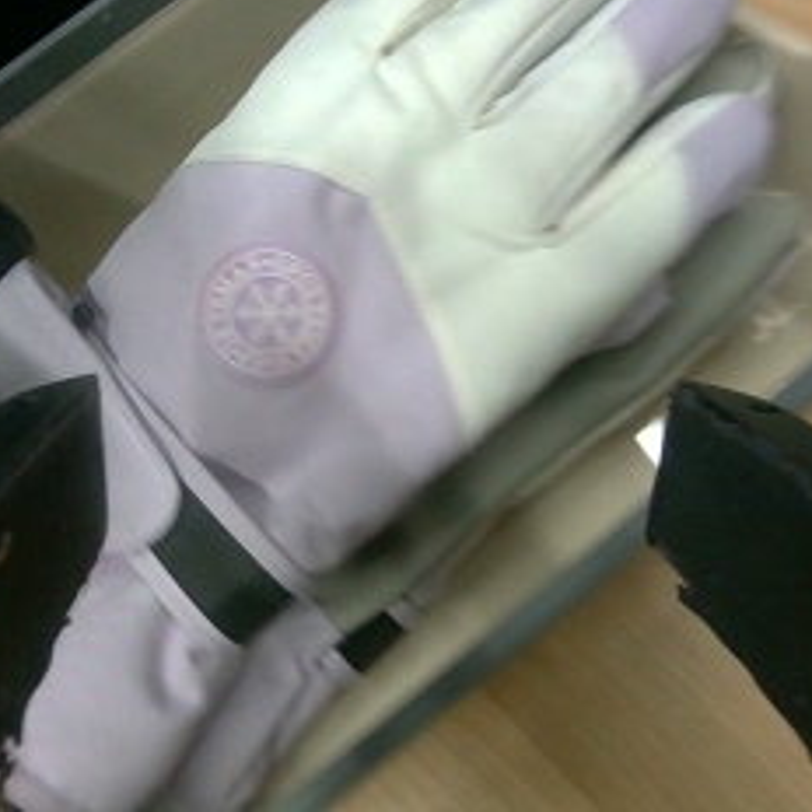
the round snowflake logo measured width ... 2.7cm.
